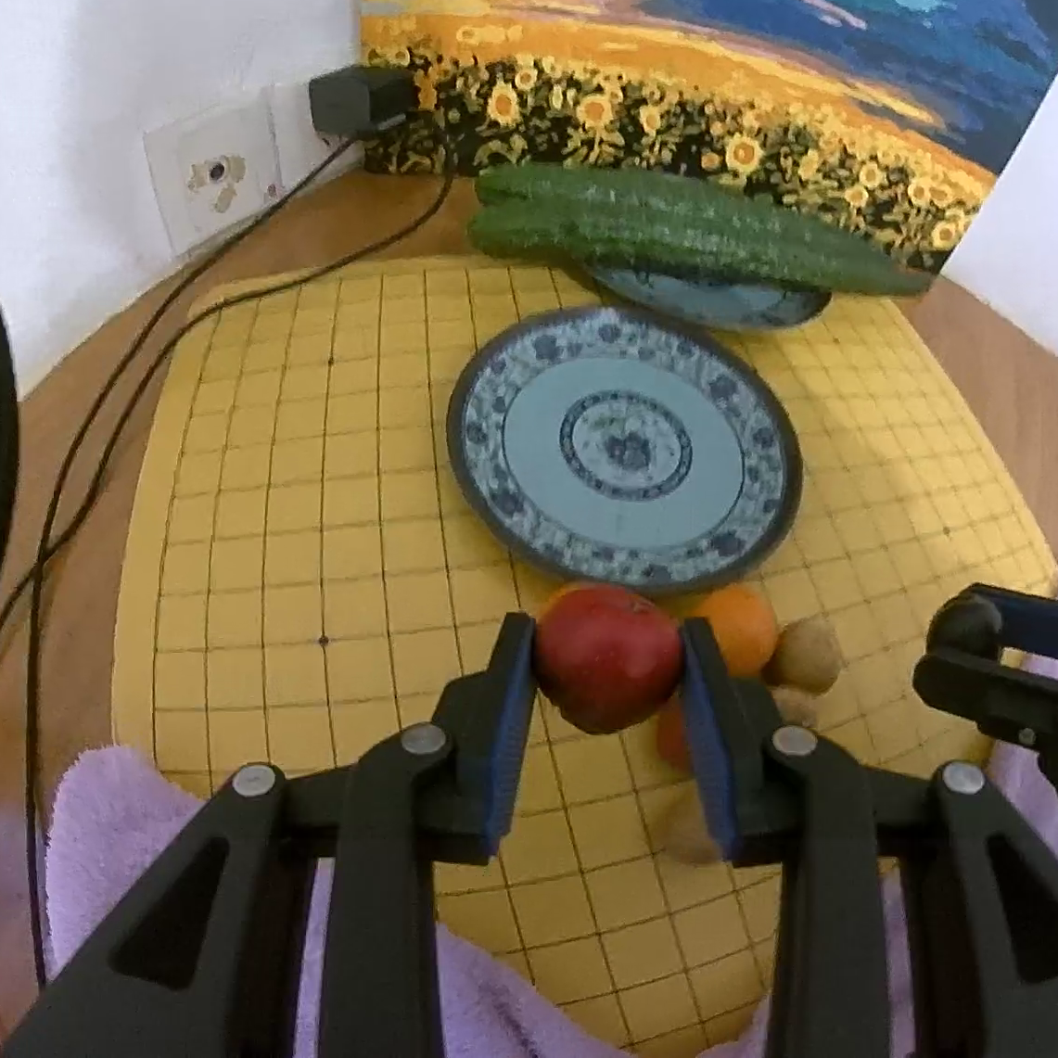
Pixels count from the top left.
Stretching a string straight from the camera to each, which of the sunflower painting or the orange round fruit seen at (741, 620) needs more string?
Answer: the sunflower painting
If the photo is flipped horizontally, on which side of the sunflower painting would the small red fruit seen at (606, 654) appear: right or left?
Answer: right
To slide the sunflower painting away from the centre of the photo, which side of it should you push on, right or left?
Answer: left
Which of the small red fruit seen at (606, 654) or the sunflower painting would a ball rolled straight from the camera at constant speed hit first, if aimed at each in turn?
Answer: the small red fruit
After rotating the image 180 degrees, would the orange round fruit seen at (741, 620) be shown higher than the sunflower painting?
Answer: yes
